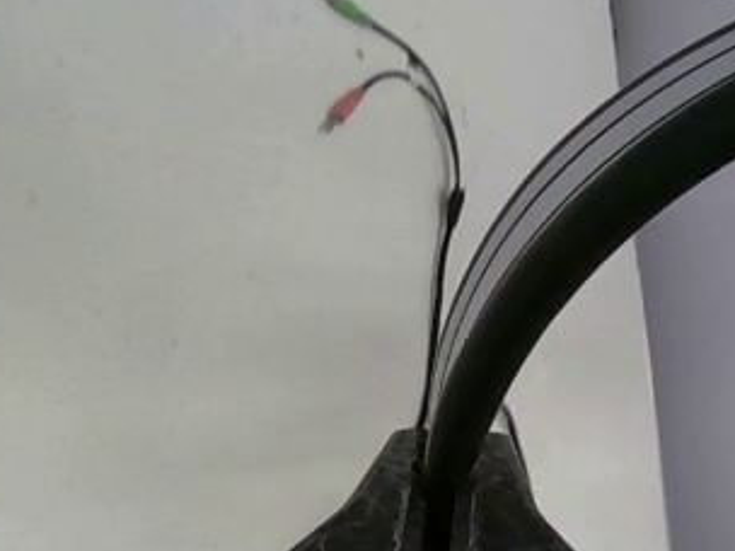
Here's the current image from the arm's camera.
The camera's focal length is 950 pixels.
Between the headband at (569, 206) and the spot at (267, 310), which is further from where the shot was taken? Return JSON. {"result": "spot at (267, 310)"}
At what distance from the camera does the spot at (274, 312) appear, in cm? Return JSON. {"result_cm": 50.7}
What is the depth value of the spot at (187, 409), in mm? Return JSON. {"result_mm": 454}
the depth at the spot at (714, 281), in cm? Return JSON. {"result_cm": 89.3}
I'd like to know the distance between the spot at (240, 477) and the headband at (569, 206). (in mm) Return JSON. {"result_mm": 390}
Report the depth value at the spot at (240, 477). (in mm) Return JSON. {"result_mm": 469}
